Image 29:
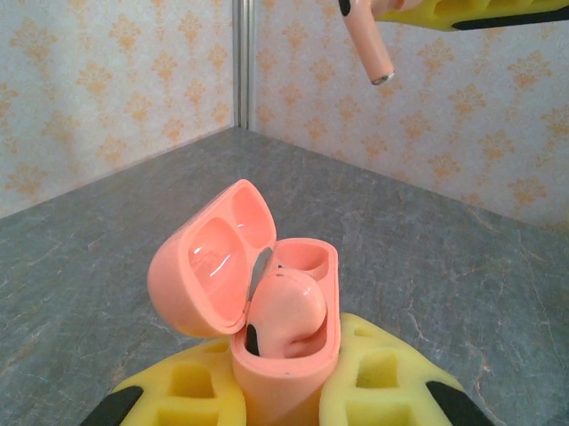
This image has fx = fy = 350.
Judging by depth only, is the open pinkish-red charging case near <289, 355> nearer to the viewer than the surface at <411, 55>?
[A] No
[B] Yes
B
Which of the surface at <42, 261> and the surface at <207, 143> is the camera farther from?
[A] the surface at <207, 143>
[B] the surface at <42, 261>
A
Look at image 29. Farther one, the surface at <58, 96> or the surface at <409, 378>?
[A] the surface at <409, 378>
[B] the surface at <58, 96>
B
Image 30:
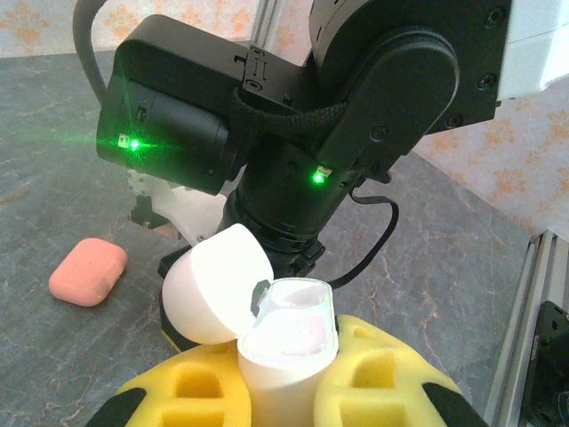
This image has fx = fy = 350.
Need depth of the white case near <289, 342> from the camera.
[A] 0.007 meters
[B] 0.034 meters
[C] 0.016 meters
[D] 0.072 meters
D
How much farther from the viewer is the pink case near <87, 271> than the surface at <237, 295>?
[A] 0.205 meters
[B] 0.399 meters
A
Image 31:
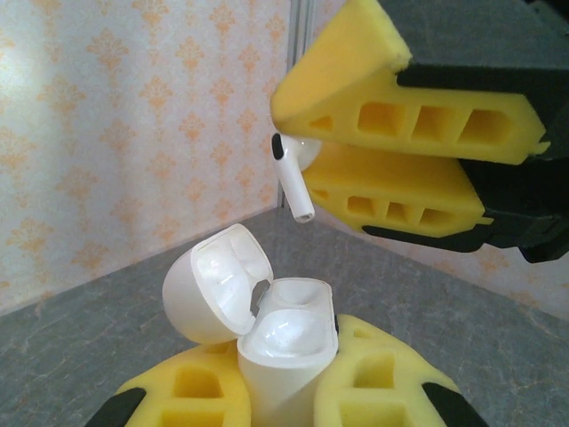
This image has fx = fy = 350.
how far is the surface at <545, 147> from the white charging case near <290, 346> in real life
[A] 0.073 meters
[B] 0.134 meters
A
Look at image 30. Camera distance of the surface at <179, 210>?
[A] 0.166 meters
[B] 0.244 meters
B
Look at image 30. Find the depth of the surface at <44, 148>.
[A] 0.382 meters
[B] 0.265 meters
A
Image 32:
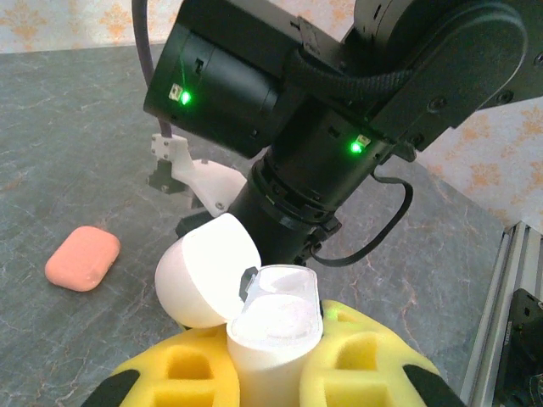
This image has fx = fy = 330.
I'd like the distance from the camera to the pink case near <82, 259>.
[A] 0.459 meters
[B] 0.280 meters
B
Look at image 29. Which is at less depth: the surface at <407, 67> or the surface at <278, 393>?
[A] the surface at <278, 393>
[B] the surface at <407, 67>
A
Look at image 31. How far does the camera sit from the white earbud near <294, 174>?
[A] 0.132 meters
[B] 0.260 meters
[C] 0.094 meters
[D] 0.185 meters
C
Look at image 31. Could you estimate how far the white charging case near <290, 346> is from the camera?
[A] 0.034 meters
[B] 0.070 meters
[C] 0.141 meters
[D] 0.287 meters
B
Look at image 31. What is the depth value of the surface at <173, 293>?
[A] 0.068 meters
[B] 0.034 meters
A
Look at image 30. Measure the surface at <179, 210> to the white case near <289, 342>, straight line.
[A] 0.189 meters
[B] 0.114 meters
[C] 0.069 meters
A
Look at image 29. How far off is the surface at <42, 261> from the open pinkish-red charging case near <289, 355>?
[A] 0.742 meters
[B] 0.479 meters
B
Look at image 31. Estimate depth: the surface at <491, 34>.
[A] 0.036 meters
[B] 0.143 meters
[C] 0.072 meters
C
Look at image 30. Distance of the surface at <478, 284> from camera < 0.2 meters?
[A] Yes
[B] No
B
